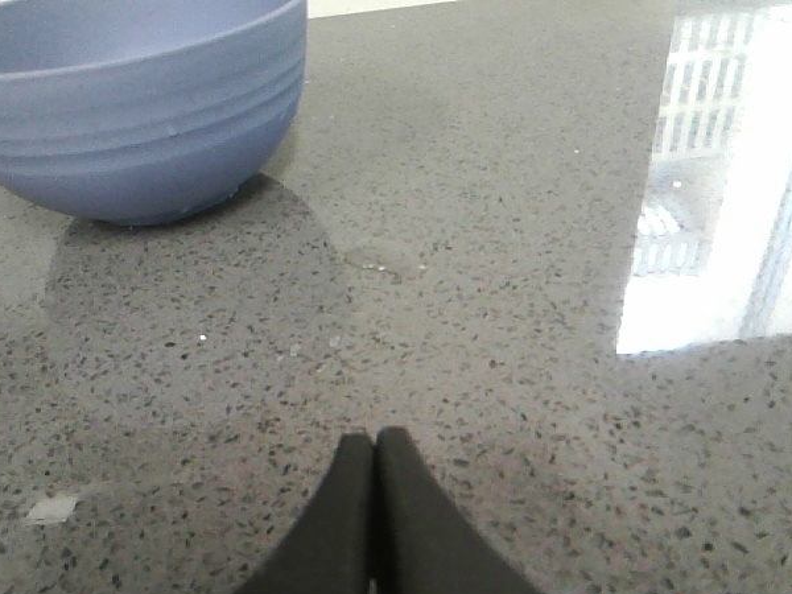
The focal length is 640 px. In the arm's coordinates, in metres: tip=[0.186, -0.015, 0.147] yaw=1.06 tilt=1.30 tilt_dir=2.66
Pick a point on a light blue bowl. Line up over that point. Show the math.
Light blue bowl: pixel (114, 111)
Spot straight below the gripper: (400, 572)
Error right in the image ≈ -0.076 m
Error up in the image ≈ 0.120 m
Image right, in the arm's axes = (cos(yaw), sin(yaw)) = (cos(1.06), sin(1.06)) = (0.489, 0.872)
Image up, in the arm's axes = (-sin(yaw), cos(yaw)) = (-0.872, 0.489)
Move = error right × image right + error up × image up = -0.076 × (0.489, 0.872) + 0.120 × (-0.872, 0.489) = (-0.142, -0.008) m
Target = tip + move = (0.186, -0.015) + (-0.142, -0.008) = (0.044, -0.023) m
Distance to move = √((-0.142)² + (-0.008)²) = 0.142 m
Lined up before moving (within 0.02 m)? 0.142 ≥ 0.02, so no
